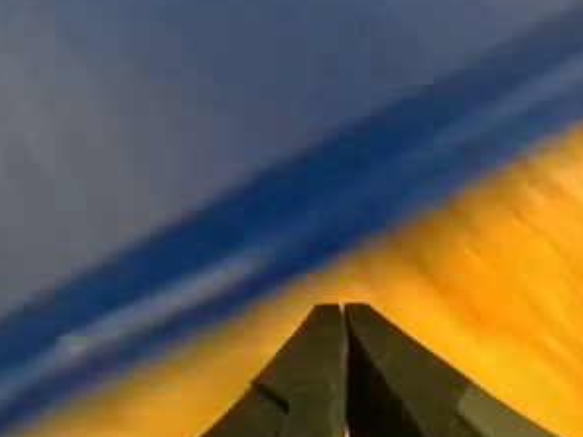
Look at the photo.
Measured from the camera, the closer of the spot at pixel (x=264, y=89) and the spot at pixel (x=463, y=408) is the spot at pixel (x=463, y=408).
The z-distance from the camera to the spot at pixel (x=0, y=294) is 12.4 cm.
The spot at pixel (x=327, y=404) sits 6.9 cm from the camera.
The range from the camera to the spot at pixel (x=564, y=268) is 11.7 cm.
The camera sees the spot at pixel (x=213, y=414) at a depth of 11.8 cm.
